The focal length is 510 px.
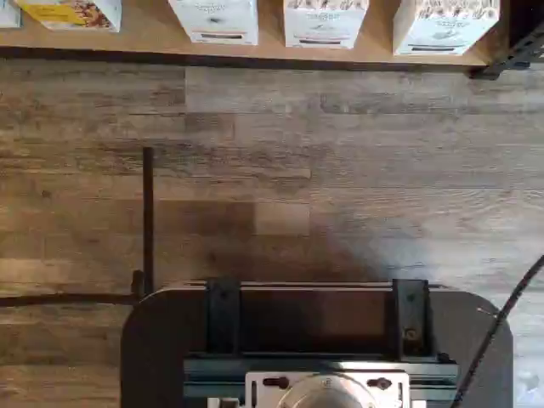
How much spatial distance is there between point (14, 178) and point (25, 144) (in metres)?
0.069

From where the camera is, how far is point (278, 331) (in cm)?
70.2

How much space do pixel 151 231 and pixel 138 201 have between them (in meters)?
0.065

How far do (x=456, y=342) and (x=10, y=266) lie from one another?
2.763 feet

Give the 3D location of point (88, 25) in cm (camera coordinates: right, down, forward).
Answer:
(-33.4, -32.9, 90.4)

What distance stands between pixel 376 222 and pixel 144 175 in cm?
46.1

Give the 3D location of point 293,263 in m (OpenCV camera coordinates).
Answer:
(0.028, 0.098, 0.994)

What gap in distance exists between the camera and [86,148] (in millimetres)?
1017

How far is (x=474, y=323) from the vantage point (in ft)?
2.290

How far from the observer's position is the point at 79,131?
1.017 m

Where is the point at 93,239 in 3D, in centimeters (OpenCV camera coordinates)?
(-36.8, 5.1, 101.6)

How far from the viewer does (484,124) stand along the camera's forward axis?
3.213ft

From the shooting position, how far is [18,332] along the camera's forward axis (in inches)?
40.27

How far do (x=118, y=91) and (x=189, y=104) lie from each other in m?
0.141

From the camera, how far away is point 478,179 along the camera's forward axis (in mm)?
980

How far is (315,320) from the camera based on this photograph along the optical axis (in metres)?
0.700

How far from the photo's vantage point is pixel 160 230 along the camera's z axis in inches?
39.78

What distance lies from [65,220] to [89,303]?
0.170 metres
